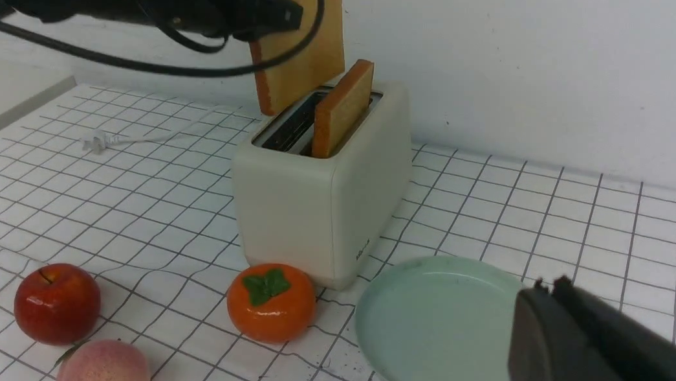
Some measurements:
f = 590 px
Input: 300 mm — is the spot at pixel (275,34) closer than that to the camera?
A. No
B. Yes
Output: A.
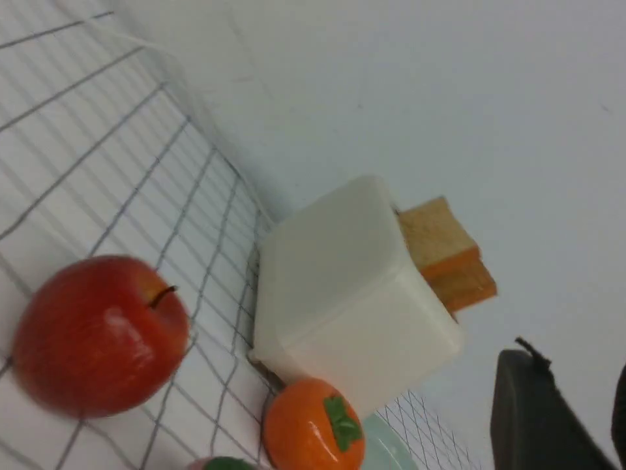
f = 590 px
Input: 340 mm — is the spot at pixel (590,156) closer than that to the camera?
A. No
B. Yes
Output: A.
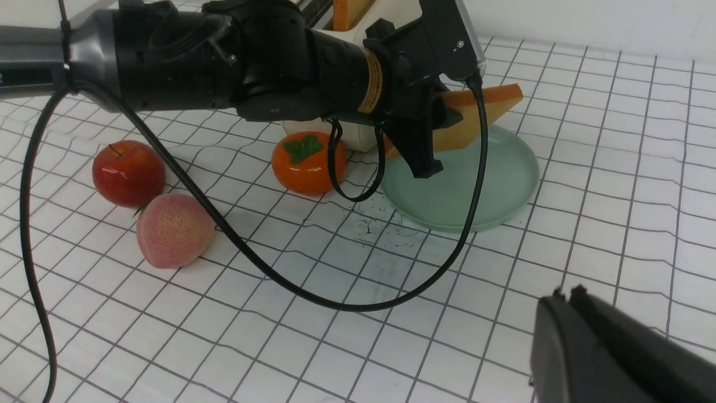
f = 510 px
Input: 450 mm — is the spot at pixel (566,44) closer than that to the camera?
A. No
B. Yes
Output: A.
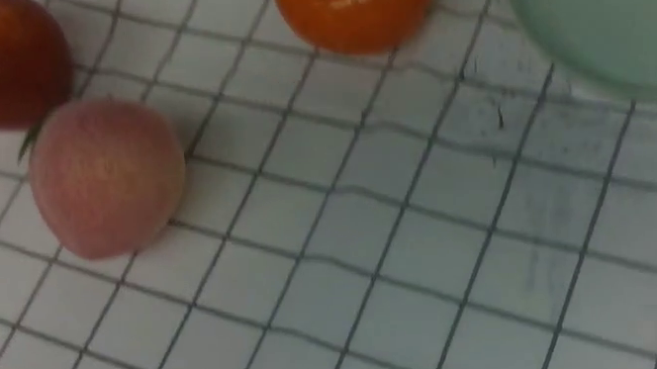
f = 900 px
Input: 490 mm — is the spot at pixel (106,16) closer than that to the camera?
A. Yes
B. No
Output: B.
